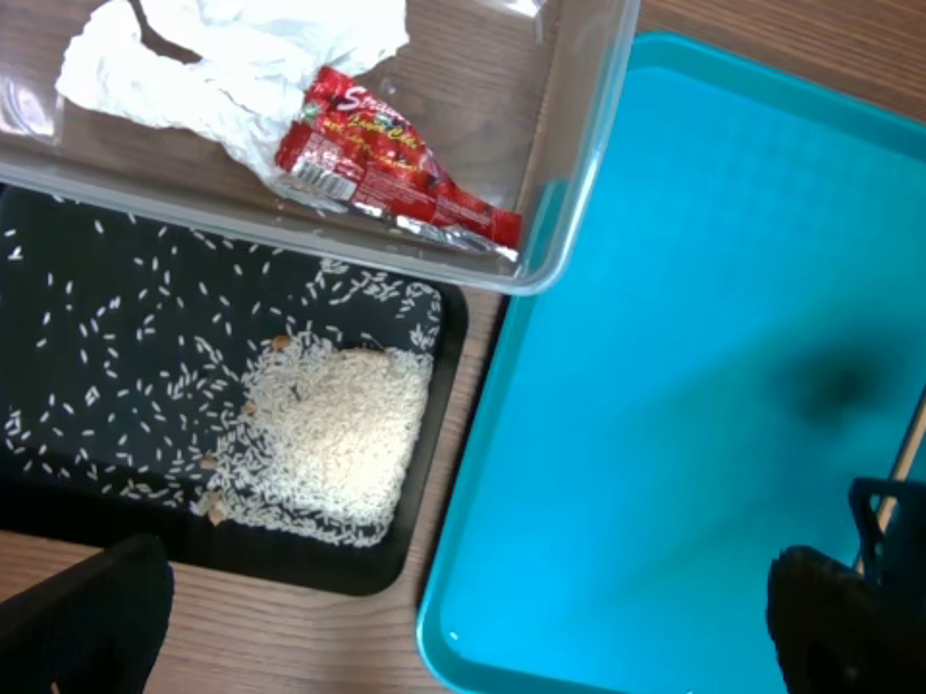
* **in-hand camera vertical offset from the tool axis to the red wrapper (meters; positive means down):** -0.020
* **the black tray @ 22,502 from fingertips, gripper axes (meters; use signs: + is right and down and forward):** (-0.256, 0.161, 0.207)
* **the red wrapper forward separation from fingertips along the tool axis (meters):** 0.265
